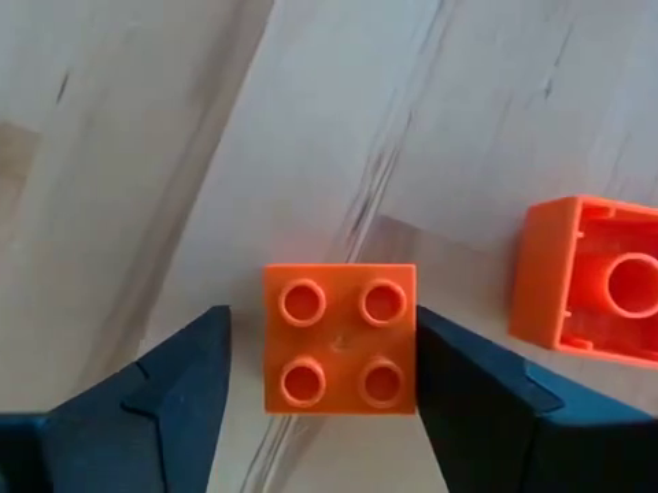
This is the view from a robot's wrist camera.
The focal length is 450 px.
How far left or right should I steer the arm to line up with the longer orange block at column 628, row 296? Roughly 61 mm right for the longer orange block at column 628, row 296.
